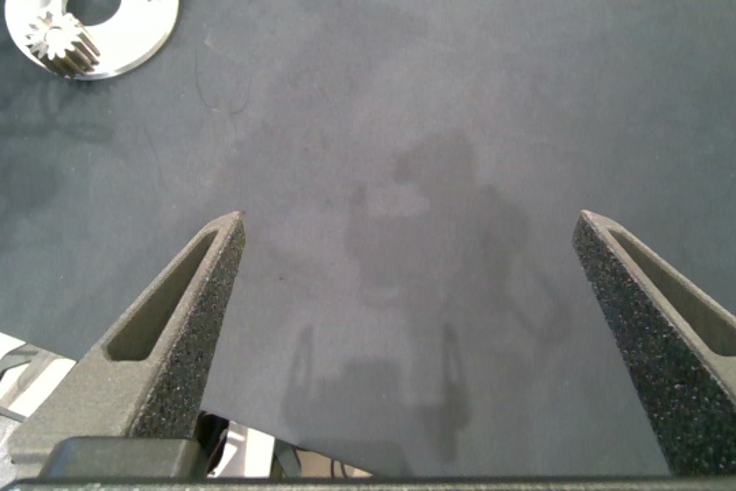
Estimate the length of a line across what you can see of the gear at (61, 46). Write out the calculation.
Actual size: about 4.4 cm
Edge pixels: (43, 65), (83, 25)
Size in pixels = sqrt((83 - 43)^2 + (65 - 25)^2) = 57 px
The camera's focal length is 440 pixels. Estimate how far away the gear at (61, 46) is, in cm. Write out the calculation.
Distance = focal length * actual size / size in pixels = 440 * 4.4 / 57 = 34.0 cm
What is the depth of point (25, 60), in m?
0.366
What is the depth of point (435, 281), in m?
0.331
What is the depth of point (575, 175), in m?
0.350
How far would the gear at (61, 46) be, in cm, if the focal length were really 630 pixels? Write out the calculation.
Distance = focal length * actual size / size in pixels = 630 * 4.4 / 57 = 48.6 cm
